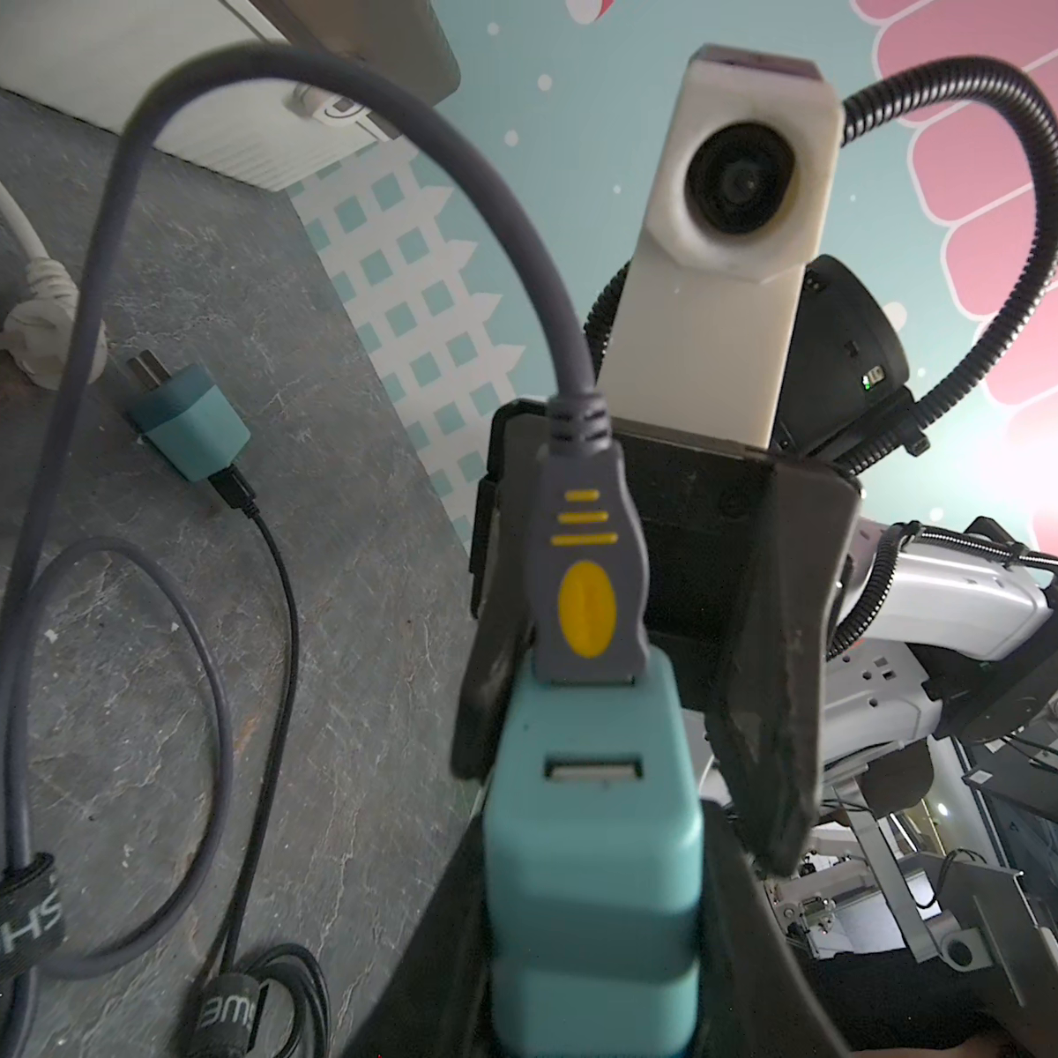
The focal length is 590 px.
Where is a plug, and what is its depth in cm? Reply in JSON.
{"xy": [35, 332], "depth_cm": 24.2}
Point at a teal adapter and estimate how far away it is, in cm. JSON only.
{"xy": [182, 416], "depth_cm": 29.7}
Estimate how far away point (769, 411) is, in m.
0.148
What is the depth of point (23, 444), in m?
0.235
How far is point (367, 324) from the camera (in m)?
0.695
